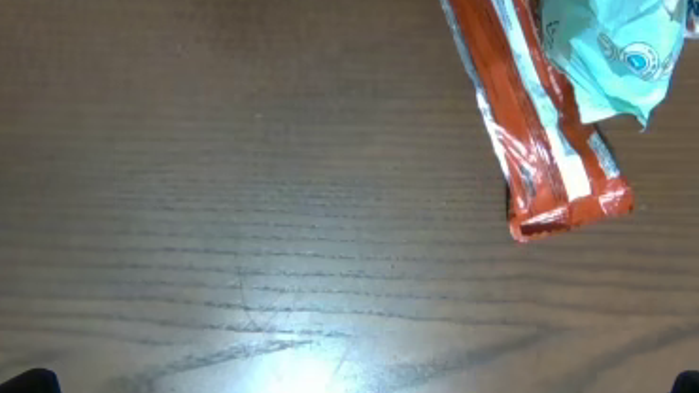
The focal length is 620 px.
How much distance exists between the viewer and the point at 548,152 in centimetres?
23.8

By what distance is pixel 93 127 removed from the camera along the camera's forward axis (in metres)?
0.242

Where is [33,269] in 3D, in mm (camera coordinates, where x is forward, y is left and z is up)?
(251, 129, -30)

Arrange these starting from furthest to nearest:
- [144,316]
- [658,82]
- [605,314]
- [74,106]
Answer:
[605,314]
[144,316]
[74,106]
[658,82]

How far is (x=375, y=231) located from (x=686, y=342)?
163 millimetres

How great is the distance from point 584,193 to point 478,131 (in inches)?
1.95

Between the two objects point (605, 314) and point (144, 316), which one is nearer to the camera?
point (144, 316)

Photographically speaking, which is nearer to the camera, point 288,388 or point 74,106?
point 74,106

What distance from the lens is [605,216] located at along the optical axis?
0.824 ft

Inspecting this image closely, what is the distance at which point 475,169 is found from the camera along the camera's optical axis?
0.856 feet

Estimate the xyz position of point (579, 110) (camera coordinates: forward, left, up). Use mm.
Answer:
(230, -87, 33)

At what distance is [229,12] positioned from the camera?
237 mm

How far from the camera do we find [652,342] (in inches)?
11.33

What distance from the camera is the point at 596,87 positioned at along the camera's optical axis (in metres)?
0.211

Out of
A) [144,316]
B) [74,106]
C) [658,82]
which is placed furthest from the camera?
[144,316]

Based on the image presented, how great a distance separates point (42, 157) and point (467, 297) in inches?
7.33

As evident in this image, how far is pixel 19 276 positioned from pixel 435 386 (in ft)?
0.605

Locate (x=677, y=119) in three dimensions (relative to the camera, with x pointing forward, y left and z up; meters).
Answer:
(0.266, -0.144, 0.034)

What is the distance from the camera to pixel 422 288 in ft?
0.887

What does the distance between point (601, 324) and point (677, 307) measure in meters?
0.038

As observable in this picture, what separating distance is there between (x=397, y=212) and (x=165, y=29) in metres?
0.119

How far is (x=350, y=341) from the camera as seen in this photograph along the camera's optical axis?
0.273m

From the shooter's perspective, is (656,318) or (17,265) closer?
(17,265)
